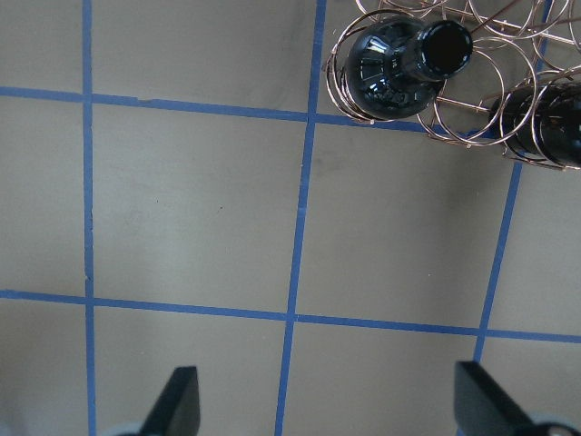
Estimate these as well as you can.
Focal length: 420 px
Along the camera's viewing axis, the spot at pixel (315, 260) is 497 mm out.
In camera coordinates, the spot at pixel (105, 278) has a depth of 501 mm.
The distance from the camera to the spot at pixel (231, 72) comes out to 449 mm.
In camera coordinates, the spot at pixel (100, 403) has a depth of 540 mm.
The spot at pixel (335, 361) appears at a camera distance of 527 mm.
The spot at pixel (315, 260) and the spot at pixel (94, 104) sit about 301 mm from each other.
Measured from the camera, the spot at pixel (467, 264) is 499 mm away.
